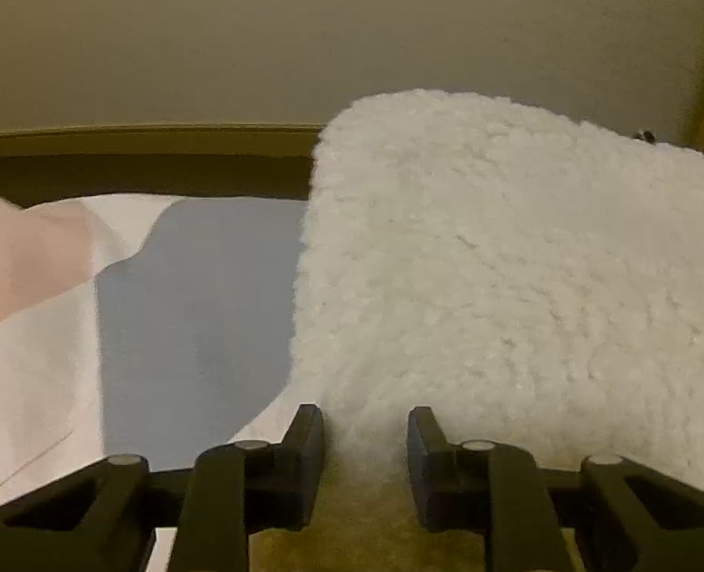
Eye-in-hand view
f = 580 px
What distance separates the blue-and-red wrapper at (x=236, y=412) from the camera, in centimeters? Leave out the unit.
no blue-and-red wrapper visible
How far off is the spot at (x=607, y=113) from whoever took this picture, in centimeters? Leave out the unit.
111.1
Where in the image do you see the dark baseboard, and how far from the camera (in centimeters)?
(x=111, y=145), 132.8 centimeters
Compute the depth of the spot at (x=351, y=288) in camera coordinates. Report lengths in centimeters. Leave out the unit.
16.8
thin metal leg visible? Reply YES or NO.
NO
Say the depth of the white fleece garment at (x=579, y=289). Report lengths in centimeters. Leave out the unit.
16.6
